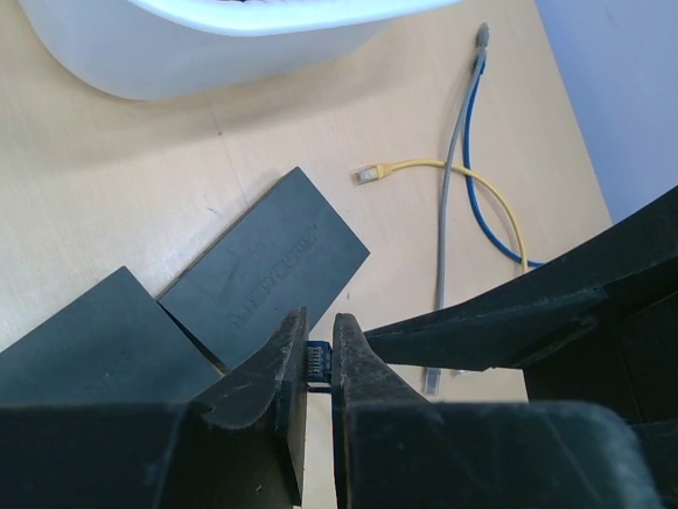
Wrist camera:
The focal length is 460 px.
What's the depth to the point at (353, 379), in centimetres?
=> 8.7
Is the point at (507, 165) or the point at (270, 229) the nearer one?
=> point at (270, 229)
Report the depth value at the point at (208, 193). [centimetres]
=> 35.6
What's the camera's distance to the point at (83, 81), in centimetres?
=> 32.0
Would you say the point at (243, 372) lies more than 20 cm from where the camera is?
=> No
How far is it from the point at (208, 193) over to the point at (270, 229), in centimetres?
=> 5.6
